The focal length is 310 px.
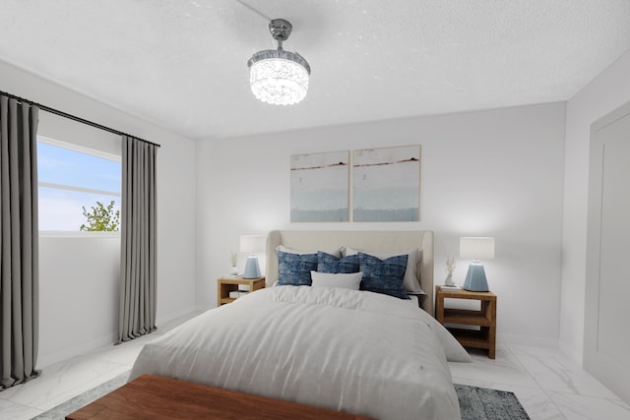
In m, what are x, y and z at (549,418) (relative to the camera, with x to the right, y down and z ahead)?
(1.52, 1.35, 2.02)

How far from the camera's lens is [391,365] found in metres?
1.44

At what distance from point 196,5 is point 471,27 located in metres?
1.66

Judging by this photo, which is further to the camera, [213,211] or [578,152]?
[213,211]

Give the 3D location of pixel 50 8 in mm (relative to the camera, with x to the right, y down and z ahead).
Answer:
(-1531, -1169, 1806)

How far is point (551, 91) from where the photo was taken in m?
2.90

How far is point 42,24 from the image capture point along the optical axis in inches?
76.8

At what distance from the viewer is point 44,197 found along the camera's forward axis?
2.78m

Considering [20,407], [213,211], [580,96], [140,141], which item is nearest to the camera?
[20,407]

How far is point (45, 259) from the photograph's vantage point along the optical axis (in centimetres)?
269

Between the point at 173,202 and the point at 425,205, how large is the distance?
3201 mm

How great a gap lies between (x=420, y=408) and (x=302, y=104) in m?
2.83

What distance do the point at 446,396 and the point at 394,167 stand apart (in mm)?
2713

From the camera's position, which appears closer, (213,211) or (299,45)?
(299,45)

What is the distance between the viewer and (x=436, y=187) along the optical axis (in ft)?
11.6

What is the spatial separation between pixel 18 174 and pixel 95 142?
864mm

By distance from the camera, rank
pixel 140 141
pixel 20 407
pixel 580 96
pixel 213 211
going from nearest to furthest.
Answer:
pixel 20 407
pixel 580 96
pixel 140 141
pixel 213 211

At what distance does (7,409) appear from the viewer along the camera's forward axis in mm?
2053

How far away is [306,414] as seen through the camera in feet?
4.17

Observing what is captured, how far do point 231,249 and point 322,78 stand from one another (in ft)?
8.85

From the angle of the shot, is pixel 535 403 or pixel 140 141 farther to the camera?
pixel 140 141

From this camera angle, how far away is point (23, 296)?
2.40 metres

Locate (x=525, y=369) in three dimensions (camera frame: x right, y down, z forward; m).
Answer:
(1.81, 1.38, 2.69)
